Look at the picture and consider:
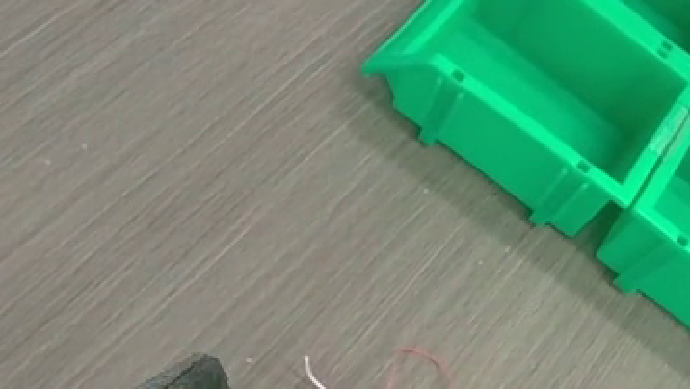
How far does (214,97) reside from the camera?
541 millimetres

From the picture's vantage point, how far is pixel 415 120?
21.52 inches

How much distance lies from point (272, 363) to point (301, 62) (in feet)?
0.661

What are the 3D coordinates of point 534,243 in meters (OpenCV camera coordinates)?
(0.125, 0.032, 0.535)

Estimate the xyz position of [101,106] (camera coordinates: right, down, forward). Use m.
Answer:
(-0.137, -0.049, 0.524)

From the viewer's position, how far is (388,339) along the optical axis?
48.8 centimetres

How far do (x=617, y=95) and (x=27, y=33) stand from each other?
0.370 meters

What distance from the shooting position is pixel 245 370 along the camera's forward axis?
46.8 centimetres

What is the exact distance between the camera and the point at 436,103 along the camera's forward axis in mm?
508

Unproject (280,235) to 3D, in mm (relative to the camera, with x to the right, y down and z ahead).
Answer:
(-35, 25, 507)

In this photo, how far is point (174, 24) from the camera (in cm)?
55.9

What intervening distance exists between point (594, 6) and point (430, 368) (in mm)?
252

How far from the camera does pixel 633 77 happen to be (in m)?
0.542

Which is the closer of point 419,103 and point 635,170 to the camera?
point 635,170

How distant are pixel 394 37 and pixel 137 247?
7.92 inches

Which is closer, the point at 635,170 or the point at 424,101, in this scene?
the point at 635,170

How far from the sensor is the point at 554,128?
57.3cm

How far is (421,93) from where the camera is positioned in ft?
1.709

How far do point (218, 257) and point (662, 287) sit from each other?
275mm

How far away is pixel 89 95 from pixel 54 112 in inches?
0.86
